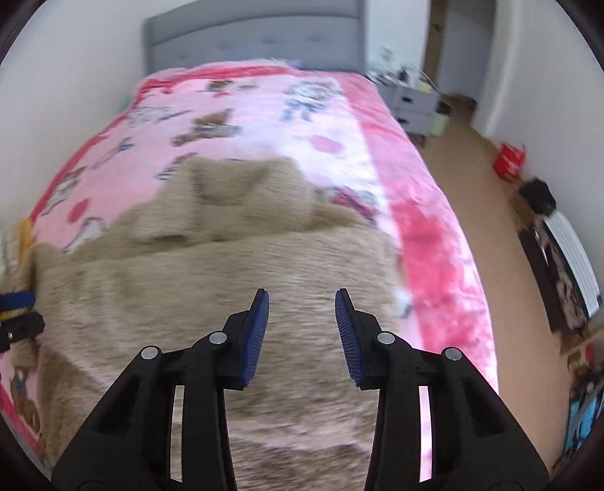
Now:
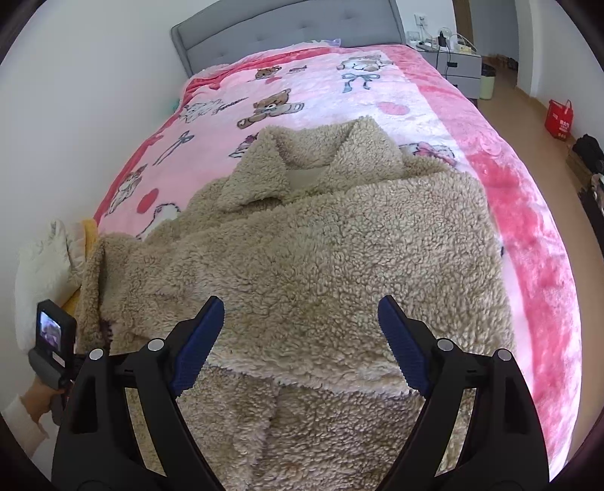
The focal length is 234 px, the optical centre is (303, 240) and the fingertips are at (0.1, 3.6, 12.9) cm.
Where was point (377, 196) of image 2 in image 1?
[271, 249]
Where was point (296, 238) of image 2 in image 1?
[189, 287]
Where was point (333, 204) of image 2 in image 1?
[228, 255]
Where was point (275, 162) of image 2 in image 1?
[187, 198]
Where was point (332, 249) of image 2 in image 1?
[217, 303]
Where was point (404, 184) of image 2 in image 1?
[301, 236]
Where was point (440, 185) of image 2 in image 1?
[340, 238]
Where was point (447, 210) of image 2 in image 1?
[344, 264]
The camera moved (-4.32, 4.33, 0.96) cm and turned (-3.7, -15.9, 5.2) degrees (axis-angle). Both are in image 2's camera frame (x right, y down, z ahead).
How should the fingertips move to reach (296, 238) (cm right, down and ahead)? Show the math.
Same point in image 1: (189, 287)
Lens distortion: too large to triangulate
Estimated depth ≈ 23.8 cm
Right of the camera = (x - centre x) * depth / focal length = (296 - 303) * 23.8 / 234 = -0.7 cm
Down from the camera = (y - centre y) * depth / focal length = (238 - 240) * 23.8 / 234 = -0.2 cm
Offset = (right, down, depth) - fingertips = (-0.7, -0.2, 23.8) - (0.1, 3.6, 12.9) = (-0.8, -3.8, 10.9) cm
Would closing now pinch that exact spot? no
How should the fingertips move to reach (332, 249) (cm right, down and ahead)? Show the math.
Same point in image 1: (217, 303)
Lens distortion: too large to triangulate
Estimated depth ≈ 22.5 cm
Right of the camera = (x - centre x) * depth / focal length = (332 - 303) * 22.5 / 234 = 2.8 cm
Down from the camera = (y - centre y) * depth / focal length = (249 - 240) * 22.5 / 234 = 0.9 cm
Offset = (right, down, depth) - fingertips = (2.8, 0.9, 22.5) - (0.1, 3.6, 12.9) = (2.7, -2.7, 9.6) cm
Would closing now pinch that exact spot? no
